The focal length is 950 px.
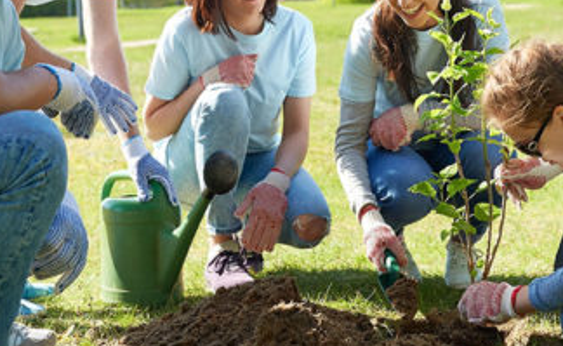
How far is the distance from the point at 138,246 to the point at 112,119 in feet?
2.13

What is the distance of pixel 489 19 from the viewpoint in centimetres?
291

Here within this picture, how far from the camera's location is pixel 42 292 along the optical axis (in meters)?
3.82

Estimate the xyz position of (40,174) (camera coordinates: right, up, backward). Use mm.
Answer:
(-566, -3, -2284)

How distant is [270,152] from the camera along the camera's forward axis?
4.08m

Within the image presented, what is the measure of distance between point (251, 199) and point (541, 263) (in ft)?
4.14

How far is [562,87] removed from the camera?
8.45 feet

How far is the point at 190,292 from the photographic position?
3.81 meters

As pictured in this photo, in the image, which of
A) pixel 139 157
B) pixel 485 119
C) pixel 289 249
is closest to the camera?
pixel 485 119

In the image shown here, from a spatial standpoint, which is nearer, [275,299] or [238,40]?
[275,299]

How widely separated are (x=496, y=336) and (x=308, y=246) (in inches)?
41.5

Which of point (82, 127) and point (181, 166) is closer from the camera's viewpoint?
point (82, 127)

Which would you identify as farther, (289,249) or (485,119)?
(289,249)

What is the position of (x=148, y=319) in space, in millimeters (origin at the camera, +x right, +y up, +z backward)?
(-469, -516, -3450)

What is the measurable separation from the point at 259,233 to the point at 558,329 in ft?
3.74

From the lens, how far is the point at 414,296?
312 cm

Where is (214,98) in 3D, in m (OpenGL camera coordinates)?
(-0.25, 0.29, -3.64)

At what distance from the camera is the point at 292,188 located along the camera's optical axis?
381 cm

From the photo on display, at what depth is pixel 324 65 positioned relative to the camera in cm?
1406

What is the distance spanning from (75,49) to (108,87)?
1843 centimetres

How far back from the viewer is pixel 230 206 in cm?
391

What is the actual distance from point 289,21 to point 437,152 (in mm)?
840

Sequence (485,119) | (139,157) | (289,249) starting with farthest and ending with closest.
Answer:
(289,249), (139,157), (485,119)
